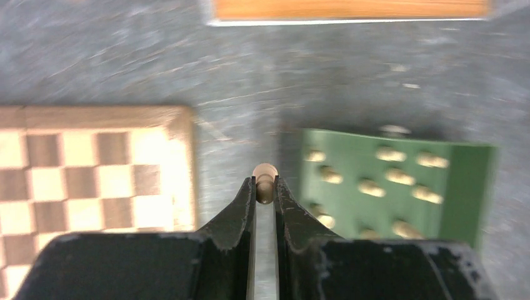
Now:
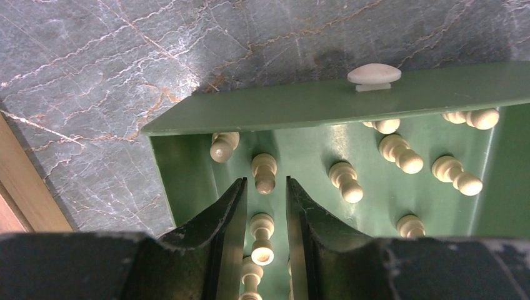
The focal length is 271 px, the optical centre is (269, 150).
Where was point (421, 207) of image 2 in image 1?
[407, 216]
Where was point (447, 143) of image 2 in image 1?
[421, 178]
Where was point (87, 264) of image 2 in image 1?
on the gripper
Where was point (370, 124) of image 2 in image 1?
[385, 158]
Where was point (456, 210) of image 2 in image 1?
[426, 221]
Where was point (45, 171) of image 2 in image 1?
[200, 155]
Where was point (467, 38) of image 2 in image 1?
[429, 126]
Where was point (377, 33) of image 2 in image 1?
[390, 116]
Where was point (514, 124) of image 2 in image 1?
[452, 170]
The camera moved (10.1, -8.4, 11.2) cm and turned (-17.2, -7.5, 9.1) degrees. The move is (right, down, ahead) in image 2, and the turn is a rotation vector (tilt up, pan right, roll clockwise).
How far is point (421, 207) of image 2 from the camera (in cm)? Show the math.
Same point in image 1: (407, 216)
Lens distortion: small
Corrected for the turn = (407, 216) rotated by (17.2, 7.5, -9.1) degrees = (455, 109)
Disparity in y = 109 − 207 = -98 px
Pixels from centre = 109 − 150 = -41 px
Depth = (focal length × move down − pixels from centre × move ahead) ÷ disparity = (271 × (-8.4) − (-41) × 11.2) ÷ (-98) = (-2276.4 − (-459.2)) ÷ (-98) = -1817.2 ÷ (-98) = 18.5 cm
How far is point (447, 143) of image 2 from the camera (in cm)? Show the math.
Same point in image 1: (421, 178)
Lens distortion: small
Corrected for the turn = (421, 178) rotated by (17.2, 7.5, -9.1) degrees = (473, 64)
Disparity in y = 64 − 143 = -79 px
Pixels from centre = 64 − 150 = -86 px
Depth = (focal length × move down − pixels from centre × move ahead) ÷ disparity = (271 × (-8.4) − (-86) × 11.2) ÷ (-79) = (-2276.4 − (-963.2)) ÷ (-79) = -1313.2 ÷ (-79) = 16.6 cm
